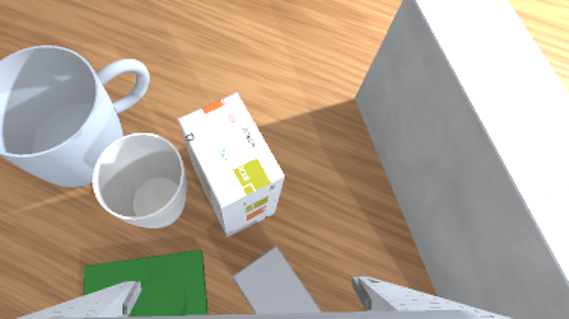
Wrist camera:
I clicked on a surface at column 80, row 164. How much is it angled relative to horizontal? 88°.
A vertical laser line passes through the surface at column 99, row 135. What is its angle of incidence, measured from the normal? 89°.
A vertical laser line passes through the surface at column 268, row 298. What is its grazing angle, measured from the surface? 90°.
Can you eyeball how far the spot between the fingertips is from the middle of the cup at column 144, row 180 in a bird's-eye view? 10 cm.
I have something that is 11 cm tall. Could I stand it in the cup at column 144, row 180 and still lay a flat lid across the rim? No.
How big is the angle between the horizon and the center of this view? 70°.
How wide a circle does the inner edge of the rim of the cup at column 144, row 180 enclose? 5 cm.
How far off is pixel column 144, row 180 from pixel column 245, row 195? 12 cm.
